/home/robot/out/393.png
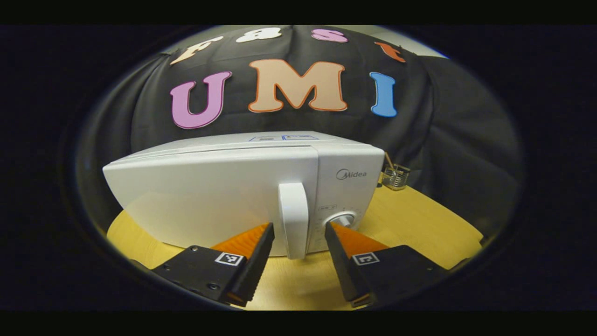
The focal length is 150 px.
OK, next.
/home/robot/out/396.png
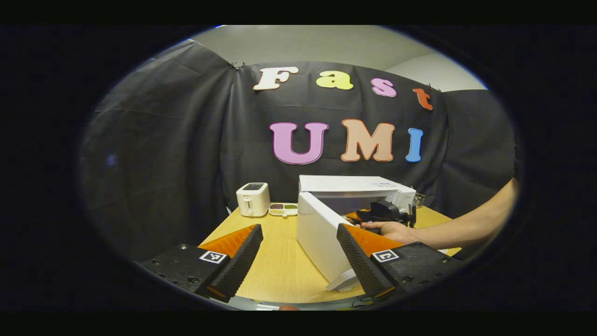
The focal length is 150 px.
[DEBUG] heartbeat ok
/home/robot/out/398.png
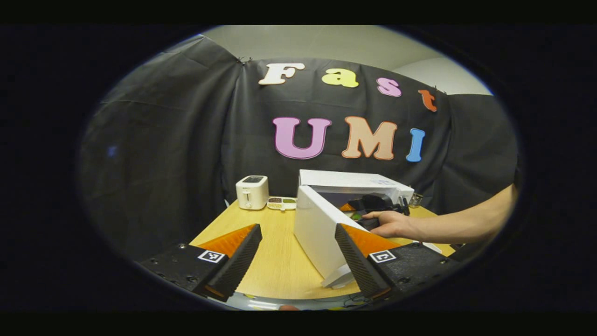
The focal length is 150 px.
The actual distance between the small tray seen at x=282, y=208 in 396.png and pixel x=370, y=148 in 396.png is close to 0.638 metres.
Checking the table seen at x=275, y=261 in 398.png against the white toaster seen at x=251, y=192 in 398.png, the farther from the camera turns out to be the white toaster.
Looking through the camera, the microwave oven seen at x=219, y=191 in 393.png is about 0.127 metres away.
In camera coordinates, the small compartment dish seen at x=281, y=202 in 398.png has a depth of 0.791 metres.
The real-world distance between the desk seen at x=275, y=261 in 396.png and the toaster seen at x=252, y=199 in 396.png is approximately 0.336 metres.
